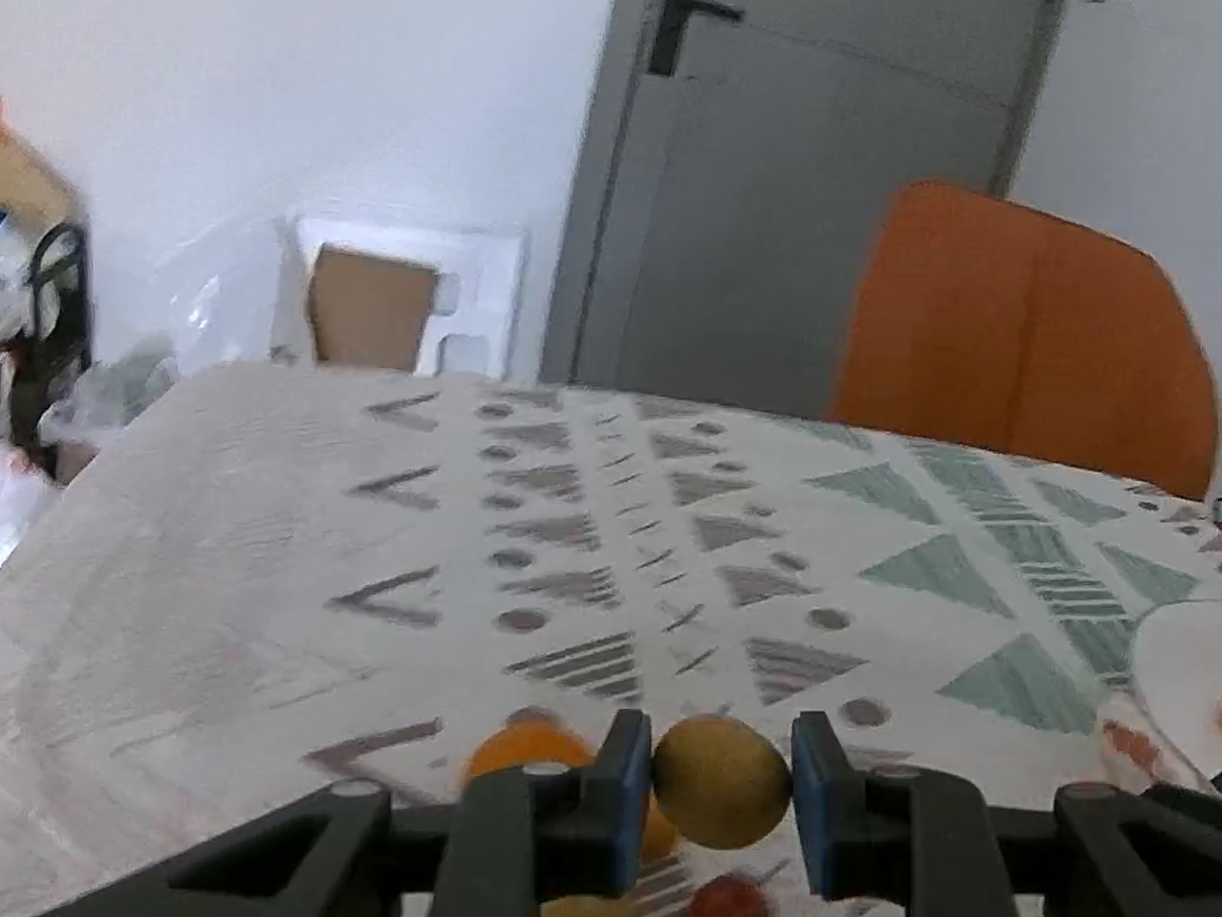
Prompt: checking depth order, the yellow-green fruit seen at column 724, row 788 or the plate nearer the camera?
A: the plate
B: the yellow-green fruit
Response: B: the yellow-green fruit

Prompt: How far is it from the yellow-green fruit seen at column 724, row 788 over to the plate seen at column 1194, row 650?
A: 0.568 meters
B: 0.336 meters
Response: B: 0.336 meters

Prompt: Tell me how wide the yellow-green fruit seen at column 724, row 788 is.
Response: 0.020 meters

